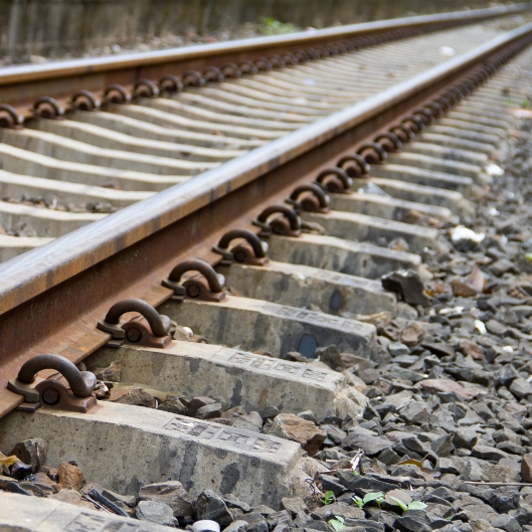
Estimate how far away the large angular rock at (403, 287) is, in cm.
362.3
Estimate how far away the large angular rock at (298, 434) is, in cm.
240.4
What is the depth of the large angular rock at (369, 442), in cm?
246.5
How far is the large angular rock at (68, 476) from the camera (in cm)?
209.6
